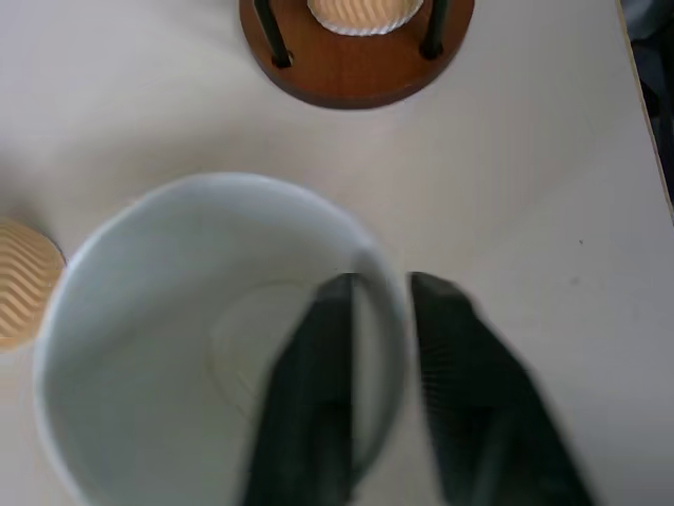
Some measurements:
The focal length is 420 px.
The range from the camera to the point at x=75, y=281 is 8.7 centimeters.
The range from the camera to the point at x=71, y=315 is 8.6 centimeters.
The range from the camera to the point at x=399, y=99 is 19.0 centimeters.
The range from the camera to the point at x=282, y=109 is 19.6 centimeters.
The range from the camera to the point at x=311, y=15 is 19.5 centimeters.
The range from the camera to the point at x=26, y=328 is 15.7 centimeters.
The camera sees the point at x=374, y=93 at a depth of 18.5 centimeters.
